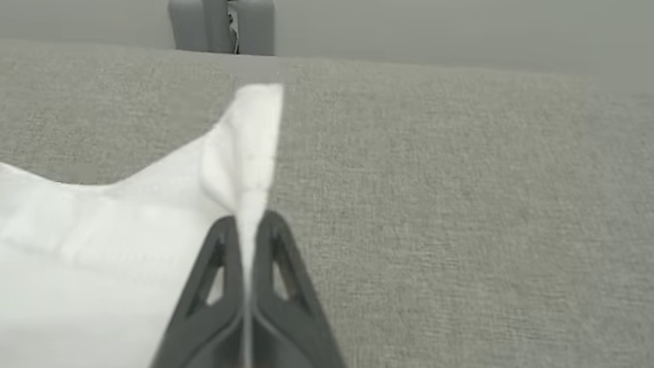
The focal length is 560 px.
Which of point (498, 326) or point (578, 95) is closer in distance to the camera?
point (498, 326)

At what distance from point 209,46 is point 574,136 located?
44.0cm

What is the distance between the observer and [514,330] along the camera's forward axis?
0.21m

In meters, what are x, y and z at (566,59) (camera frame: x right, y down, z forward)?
(0.246, -0.130, 0.619)

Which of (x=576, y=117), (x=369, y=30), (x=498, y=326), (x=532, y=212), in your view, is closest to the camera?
(x=498, y=326)

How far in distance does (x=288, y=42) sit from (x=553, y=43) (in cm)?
27.5

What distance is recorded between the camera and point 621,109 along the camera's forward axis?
31.6cm

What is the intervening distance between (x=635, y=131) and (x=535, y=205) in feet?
0.28

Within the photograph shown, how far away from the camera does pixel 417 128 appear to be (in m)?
0.29

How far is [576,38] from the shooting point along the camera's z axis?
600 millimetres

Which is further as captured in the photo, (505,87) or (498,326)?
(505,87)

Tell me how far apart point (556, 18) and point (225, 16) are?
337 millimetres

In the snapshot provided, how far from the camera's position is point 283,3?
23.49 inches

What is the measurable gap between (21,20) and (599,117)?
607mm

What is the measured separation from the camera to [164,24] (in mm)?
608

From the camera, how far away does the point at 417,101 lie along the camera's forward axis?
30.8cm

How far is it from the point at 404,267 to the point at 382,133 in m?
0.08

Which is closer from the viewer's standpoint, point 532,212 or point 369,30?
point 532,212

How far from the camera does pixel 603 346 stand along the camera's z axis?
8.45 inches

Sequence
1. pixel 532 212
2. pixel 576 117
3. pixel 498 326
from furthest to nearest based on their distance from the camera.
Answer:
pixel 576 117 → pixel 532 212 → pixel 498 326

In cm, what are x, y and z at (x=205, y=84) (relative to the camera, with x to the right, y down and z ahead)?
(-6.8, -5.5, 30.2)

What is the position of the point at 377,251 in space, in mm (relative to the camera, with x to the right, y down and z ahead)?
(20, 27, 231)

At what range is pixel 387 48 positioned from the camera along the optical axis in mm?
628
